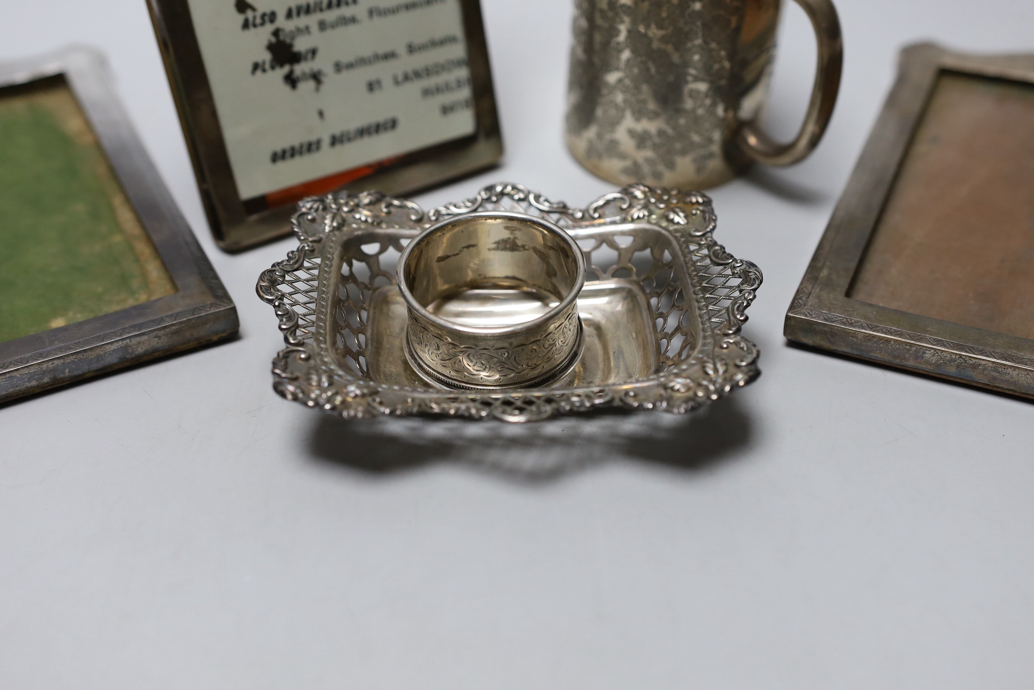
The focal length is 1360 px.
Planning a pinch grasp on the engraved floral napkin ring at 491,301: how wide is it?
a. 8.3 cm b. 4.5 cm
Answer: b
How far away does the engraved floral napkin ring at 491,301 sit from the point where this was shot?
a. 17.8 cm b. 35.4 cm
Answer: b
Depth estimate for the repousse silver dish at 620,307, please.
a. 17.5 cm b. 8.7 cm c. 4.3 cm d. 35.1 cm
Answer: d
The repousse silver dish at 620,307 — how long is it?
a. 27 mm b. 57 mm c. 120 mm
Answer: c
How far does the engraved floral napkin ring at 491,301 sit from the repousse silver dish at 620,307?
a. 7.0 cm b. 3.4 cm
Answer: b
